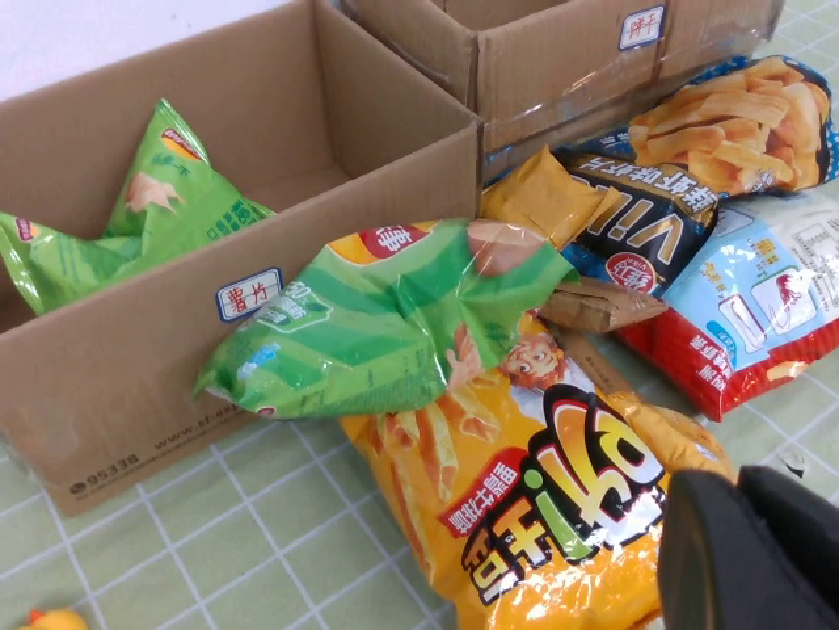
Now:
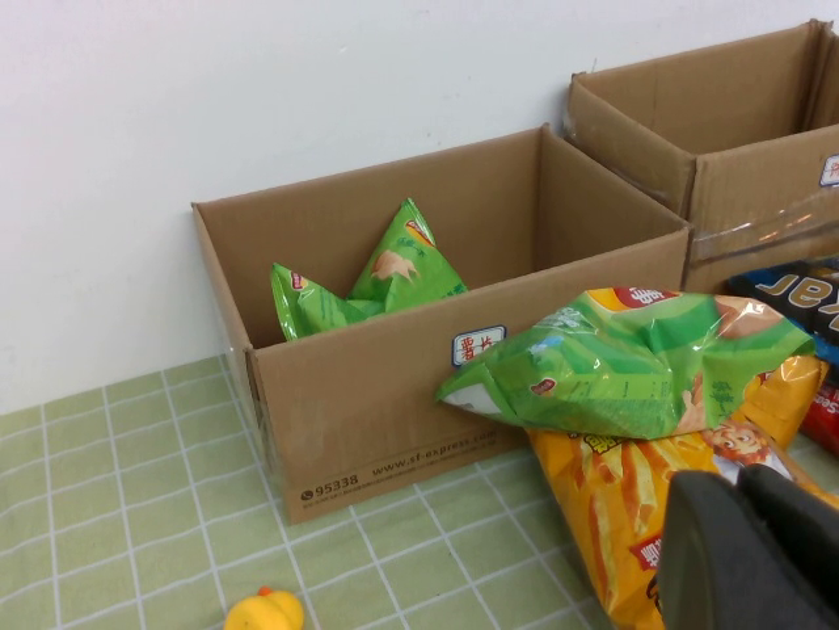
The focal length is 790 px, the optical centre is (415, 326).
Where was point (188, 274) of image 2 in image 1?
out of view
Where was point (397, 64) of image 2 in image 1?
out of view
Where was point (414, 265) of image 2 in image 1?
[175, 189]
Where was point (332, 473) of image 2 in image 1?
[101, 460]
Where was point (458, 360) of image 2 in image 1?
[228, 314]
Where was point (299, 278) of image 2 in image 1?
[28, 226]
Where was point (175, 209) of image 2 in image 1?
out of view
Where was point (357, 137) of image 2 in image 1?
[78, 30]
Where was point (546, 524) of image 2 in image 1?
[357, 468]
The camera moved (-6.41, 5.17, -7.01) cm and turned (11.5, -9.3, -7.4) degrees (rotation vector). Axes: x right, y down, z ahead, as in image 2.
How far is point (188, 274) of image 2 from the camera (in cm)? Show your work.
In image 1: out of view, so can't triangulate
Estimated depth ≈ 66.3 cm
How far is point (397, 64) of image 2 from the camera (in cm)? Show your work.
In image 1: out of view, so can't triangulate
Estimated depth ≈ 63.3 cm
